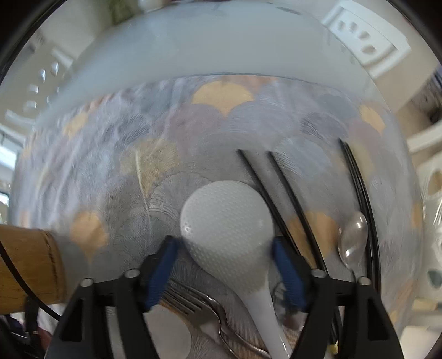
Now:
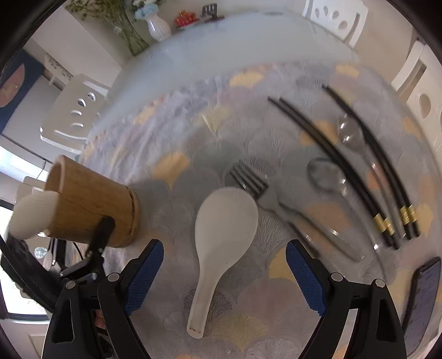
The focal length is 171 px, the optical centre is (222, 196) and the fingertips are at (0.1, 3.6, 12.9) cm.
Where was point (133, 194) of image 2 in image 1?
[53, 252]
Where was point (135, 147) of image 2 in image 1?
[58, 175]
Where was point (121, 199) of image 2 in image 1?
[38, 269]
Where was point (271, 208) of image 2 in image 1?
[208, 331]
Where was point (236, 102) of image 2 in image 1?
[193, 140]
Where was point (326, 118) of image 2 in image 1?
[329, 207]
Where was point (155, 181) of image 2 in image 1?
[74, 244]
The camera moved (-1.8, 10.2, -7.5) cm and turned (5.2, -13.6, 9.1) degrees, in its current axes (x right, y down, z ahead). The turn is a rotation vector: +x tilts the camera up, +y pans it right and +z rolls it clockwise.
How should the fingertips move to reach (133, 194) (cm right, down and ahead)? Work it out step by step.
In image 1: (53, 252)
Lens distortion: too large to triangulate
Depth by eye ≈ 21.4 cm
Right of the camera ≈ -12.4 cm
Down from the camera ≈ -0.3 cm
From the fingertips = (right, down, depth) − fingertips = (-12.4, -0.3, 21.4) − (0.1, 3.6, 12.9) = (-12.5, -3.9, 8.5) cm
Between the fingers? no
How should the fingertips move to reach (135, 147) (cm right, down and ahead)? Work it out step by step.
In image 1: (58, 175)
Lens distortion: too large to triangulate
Depth by eye ≈ 25.2 cm
Right of the camera ≈ -14.5 cm
Down from the camera ≈ -8.3 cm
From the fingertips = (right, down, depth) − fingertips = (-14.5, -8.3, 25.2) − (0.1, 3.6, 12.9) = (-14.6, -11.9, 12.3) cm
Between the fingers? no
